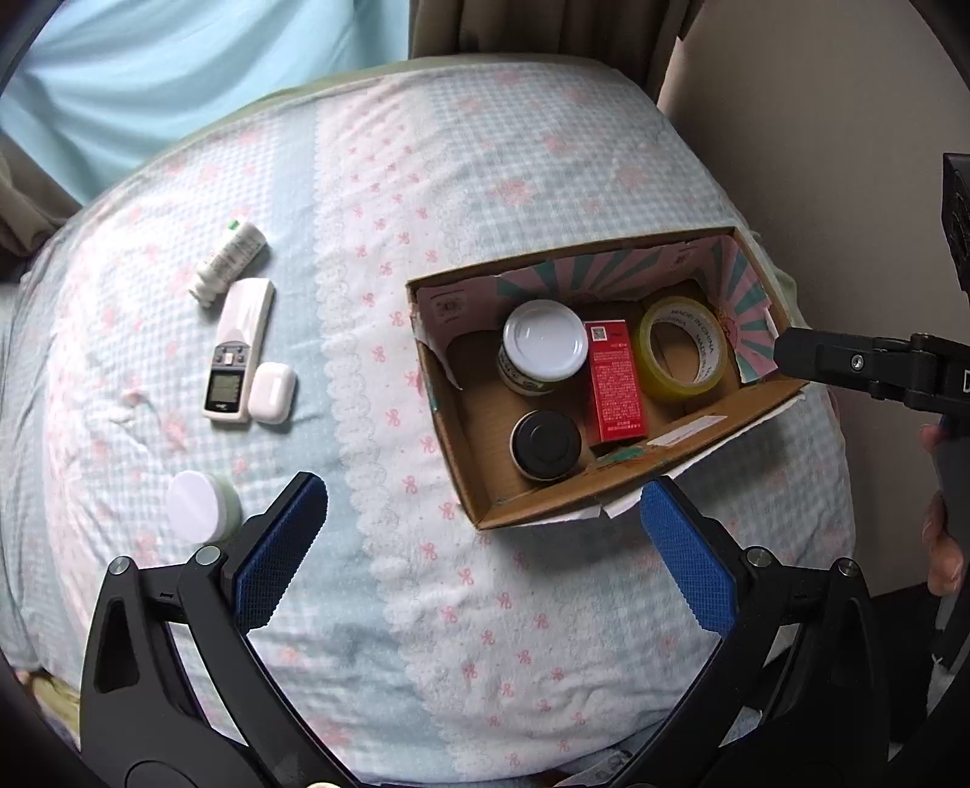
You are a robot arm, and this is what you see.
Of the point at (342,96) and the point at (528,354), the point at (342,96) is lower.
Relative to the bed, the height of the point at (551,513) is 0.09 m.
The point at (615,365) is 0.04 m above the bed.
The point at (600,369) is 0.03 m above the bed.
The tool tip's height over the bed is 0.18 m.
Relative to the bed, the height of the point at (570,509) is 0.08 m.
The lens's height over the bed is 0.32 m.
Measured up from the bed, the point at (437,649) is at 0.00 m.
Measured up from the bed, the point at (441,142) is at 0.00 m.
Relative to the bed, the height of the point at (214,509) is 0.04 m.
